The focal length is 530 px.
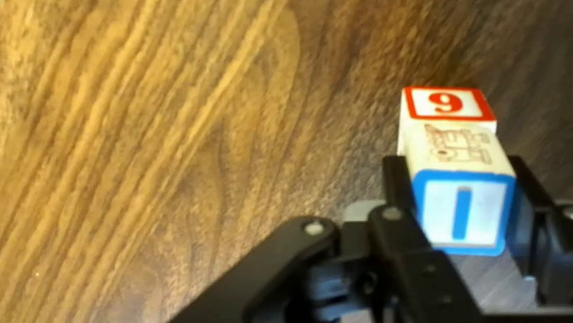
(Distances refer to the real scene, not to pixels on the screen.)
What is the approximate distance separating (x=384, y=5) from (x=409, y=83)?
0.031 m

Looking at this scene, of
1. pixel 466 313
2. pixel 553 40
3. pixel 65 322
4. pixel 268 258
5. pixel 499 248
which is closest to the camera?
pixel 466 313

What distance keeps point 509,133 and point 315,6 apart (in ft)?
0.300

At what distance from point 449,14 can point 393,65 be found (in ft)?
0.090

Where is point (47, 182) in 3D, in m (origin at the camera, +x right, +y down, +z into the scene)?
(-0.098, 0.008, 0.236)

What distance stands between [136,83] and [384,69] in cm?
9.4

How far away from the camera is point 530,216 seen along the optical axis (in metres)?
0.130

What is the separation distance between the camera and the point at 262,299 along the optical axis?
0.323ft

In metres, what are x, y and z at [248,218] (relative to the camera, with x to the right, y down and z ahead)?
(-0.016, 0.024, 0.235)

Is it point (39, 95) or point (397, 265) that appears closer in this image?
point (397, 265)

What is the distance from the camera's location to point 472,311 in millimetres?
85

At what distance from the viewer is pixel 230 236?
0.242 meters

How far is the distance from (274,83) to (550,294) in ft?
0.400

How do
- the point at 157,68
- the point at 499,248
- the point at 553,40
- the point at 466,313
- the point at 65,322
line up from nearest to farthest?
the point at 466,313 < the point at 499,248 < the point at 553,40 < the point at 157,68 < the point at 65,322

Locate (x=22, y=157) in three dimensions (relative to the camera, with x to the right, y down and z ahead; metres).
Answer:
(-0.106, -0.002, 0.231)

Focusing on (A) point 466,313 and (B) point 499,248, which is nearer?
(A) point 466,313

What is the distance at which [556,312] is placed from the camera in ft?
0.305

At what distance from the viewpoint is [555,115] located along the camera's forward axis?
196mm

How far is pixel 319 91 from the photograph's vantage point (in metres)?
0.202

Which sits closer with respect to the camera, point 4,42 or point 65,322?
point 4,42

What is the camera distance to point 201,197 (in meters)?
0.232

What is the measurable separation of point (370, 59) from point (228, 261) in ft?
0.378

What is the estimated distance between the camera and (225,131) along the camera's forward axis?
0.215 metres
